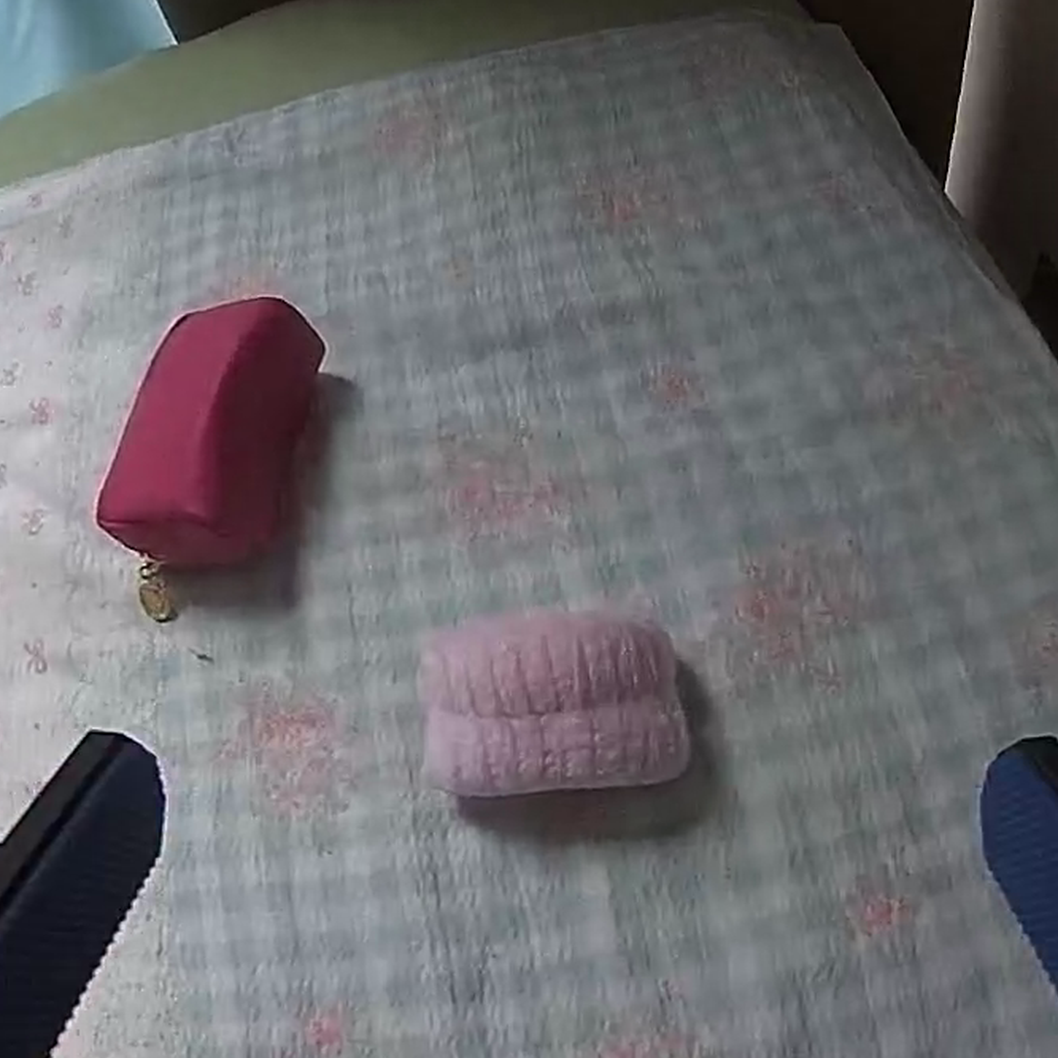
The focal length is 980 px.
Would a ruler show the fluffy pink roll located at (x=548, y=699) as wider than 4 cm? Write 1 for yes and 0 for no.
1

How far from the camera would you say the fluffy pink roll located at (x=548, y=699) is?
approx. 26.7 cm

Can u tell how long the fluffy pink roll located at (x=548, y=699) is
approx. 7.5 cm

